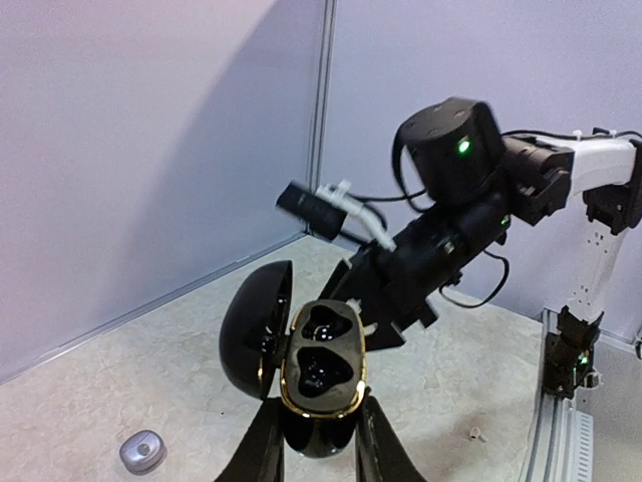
The camera is separated from the spot at <110, 56> by 43.7 centimeters.
The camera is separated from the lid at <253, 326> by 9.2 centimeters.
The camera is separated from the spot at <115, 247> by 56.2 centimeters.
The camera is separated from the spot at <449, 125> by 20.8 centimeters.
The camera is separated from the spot at <280, 347> by 9.5 centimeters.
The camera is separated from the spot at <258, 81> by 73.2 centimeters.
The camera depth at the spot at <194, 135> is 63.7 centimeters.
The spot at <345, 423> has a depth from the camera of 7.8 centimeters.
